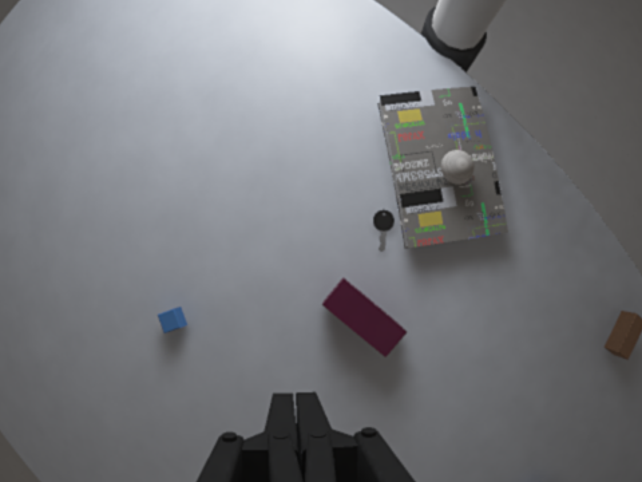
**Question:** How far into the scene is the box at (625, 334), counting from the camera in inches? Digits only.
**Answer:** 17.2

**Question:** Is point (452, 59) nearer the camera than the ball at (458, 166), or is it the reverse?
**Answer:** ball at (458, 166)

**Question:** Estimate depth: the block at (364, 317). Measure in inches. Digits only.
**Answer:** 17.3

**Question:** Is the key at (383, 225) less than 30 inches away from where the picture was taken? True or false?
**Answer:** true

**Question:** Depth reading at the book at (421, 176) in inches? Digits only.
**Answer:** 18.4

**Question:** How far into the scene is point (207, 119), counting from the camera in inches? Digits only.
**Answer:** 20.1

**Question:** Point (207, 165) closer than 10 inches to the lens? True or false?
**Answer:** false

